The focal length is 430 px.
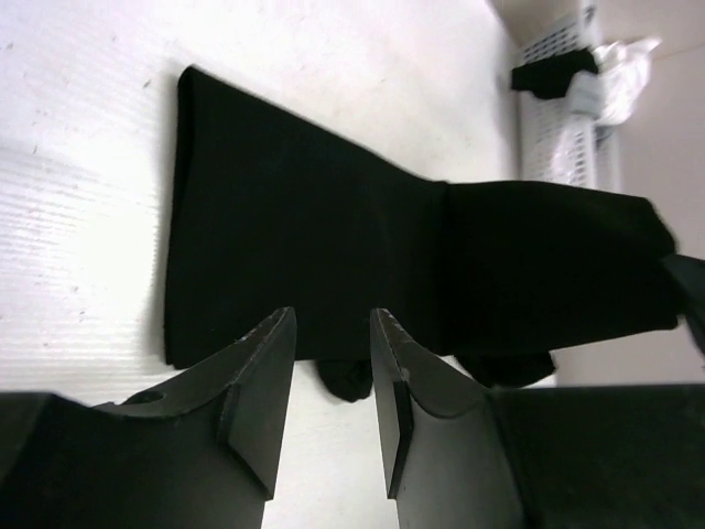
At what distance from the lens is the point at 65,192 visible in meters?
0.183

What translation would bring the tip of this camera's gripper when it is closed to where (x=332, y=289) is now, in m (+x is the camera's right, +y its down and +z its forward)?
(-0.004, -0.004, 0.147)

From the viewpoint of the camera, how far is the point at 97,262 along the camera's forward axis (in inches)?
7.51

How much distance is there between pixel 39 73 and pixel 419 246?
29.0 cm

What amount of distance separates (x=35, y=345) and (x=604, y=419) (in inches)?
7.93

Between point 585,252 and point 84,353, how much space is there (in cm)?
32.9

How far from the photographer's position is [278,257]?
0.850 feet

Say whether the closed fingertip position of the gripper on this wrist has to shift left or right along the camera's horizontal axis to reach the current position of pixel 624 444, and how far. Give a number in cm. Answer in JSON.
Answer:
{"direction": "right", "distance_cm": 2.5}

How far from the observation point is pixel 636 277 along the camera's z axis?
0.984 ft

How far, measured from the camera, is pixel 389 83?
1.262 ft

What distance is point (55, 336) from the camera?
0.177 metres

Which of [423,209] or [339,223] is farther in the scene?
[423,209]

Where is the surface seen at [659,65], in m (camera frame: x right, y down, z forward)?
(0.542, -0.353, 0.731)

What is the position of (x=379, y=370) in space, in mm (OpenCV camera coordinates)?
(10, 27, 116)

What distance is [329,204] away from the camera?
0.296 m

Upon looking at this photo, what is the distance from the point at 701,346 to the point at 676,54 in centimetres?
68.4

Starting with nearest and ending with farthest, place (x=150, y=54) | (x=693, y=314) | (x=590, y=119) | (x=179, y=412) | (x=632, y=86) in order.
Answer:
(x=179, y=412)
(x=150, y=54)
(x=693, y=314)
(x=590, y=119)
(x=632, y=86)

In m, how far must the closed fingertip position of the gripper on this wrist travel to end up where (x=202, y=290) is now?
0.098

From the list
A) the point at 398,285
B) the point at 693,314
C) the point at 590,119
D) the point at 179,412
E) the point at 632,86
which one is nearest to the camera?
the point at 179,412

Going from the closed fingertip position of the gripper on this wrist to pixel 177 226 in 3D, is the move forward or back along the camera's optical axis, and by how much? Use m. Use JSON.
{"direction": "forward", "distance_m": 0.062}

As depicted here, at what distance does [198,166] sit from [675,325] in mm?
325

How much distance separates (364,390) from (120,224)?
0.200 m

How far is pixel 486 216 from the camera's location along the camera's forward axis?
0.379m

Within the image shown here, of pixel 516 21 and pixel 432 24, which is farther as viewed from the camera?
pixel 516 21

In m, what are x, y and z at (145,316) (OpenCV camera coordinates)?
(-0.095, 0.022, 0.206)

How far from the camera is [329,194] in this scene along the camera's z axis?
296 mm

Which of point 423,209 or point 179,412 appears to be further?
point 423,209
